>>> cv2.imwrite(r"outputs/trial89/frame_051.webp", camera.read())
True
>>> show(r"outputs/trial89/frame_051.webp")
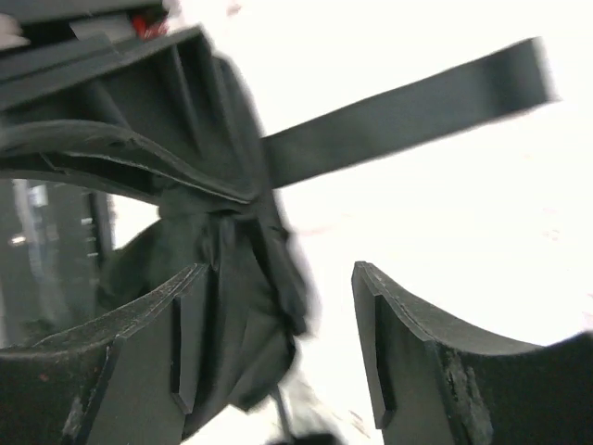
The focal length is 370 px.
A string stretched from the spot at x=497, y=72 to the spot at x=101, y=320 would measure eighteen centimetres.
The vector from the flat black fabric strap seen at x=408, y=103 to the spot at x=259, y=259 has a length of eleven centimetres.
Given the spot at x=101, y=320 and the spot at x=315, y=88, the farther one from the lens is the spot at x=315, y=88.
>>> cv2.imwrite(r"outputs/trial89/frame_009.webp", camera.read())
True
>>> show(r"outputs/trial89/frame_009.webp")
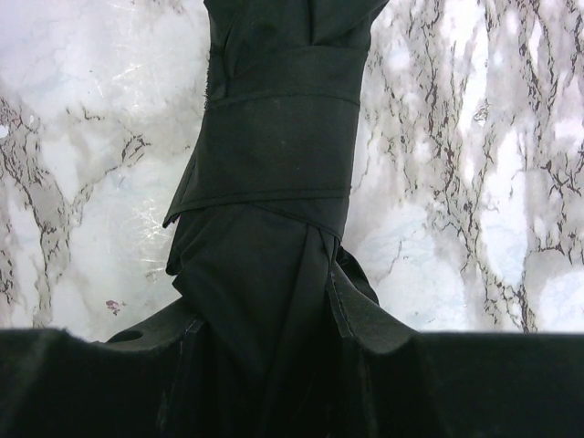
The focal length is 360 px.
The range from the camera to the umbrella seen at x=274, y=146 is ten centimetres.
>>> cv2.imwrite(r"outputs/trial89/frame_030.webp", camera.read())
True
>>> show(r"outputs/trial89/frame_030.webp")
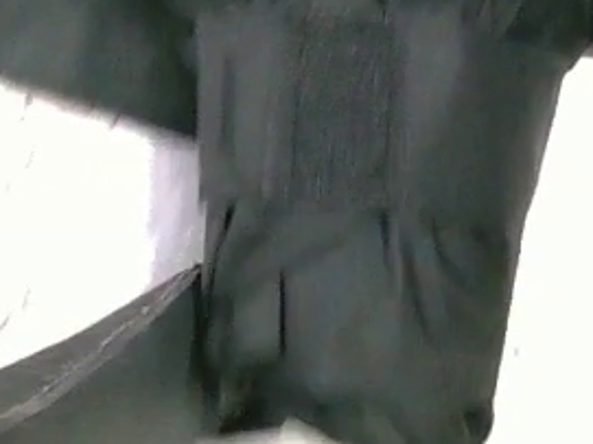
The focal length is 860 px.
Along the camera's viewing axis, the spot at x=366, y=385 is fourteen centimetres out.
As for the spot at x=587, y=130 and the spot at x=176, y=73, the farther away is the spot at x=587, y=130.
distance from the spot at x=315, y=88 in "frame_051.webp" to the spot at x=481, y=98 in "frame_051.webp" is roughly eight centimetres
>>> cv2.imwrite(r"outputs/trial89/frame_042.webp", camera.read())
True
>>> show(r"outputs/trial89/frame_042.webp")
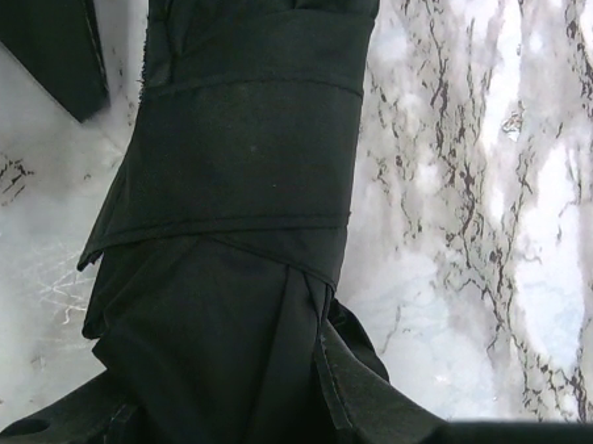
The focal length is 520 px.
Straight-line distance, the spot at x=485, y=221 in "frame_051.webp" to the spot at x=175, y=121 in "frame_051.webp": fifteen centimetres.
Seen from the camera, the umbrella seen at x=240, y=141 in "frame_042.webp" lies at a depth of ten centimetres.
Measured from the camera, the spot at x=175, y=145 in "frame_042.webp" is ten centimetres away.
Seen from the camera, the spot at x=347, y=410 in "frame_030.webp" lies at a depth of fourteen centimetres.
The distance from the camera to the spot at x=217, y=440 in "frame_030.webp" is seventeen centimetres.
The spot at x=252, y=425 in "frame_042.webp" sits seven centimetres from the camera.
